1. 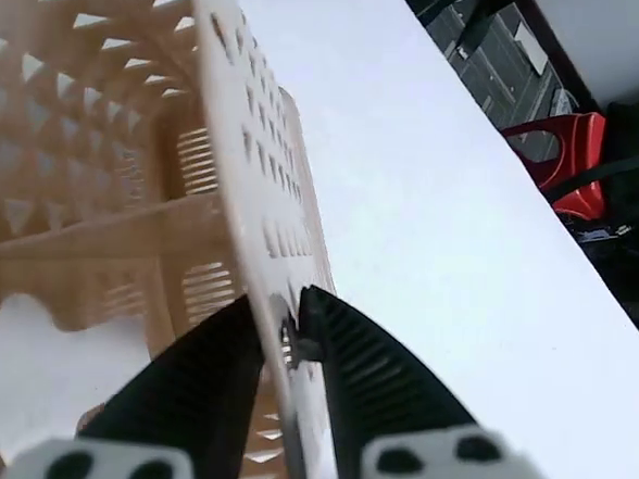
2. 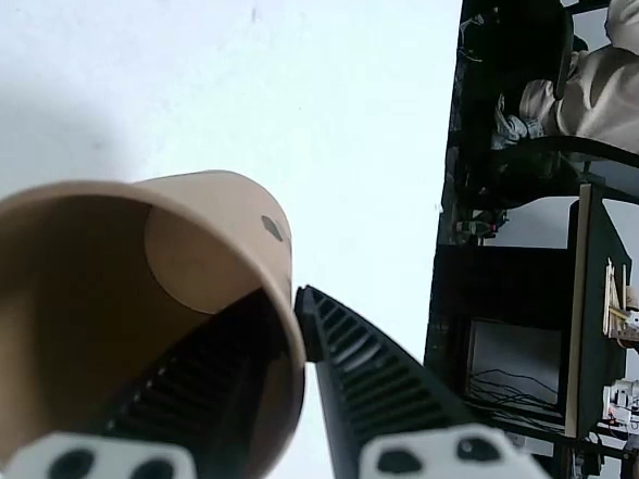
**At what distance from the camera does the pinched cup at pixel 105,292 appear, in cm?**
16.0 cm.

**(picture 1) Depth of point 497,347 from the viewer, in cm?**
Depth: 37.1 cm.

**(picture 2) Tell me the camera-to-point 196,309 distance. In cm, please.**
It's about 18.9 cm away.

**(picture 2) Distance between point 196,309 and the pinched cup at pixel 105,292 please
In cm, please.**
3.8 cm or so.

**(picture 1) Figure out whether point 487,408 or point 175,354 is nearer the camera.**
The nearer one is point 175,354.

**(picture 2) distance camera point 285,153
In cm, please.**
The depth is 26.7 cm.

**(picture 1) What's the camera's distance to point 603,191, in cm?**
Roughly 112.3 cm from the viewpoint.

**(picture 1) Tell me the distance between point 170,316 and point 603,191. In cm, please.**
It's about 115.7 cm.

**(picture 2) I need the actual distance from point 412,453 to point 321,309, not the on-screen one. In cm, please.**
Close to 5.1 cm.

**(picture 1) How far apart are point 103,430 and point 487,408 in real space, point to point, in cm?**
Around 32.2 cm, point to point.

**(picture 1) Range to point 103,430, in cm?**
I'd say 8.6 cm.

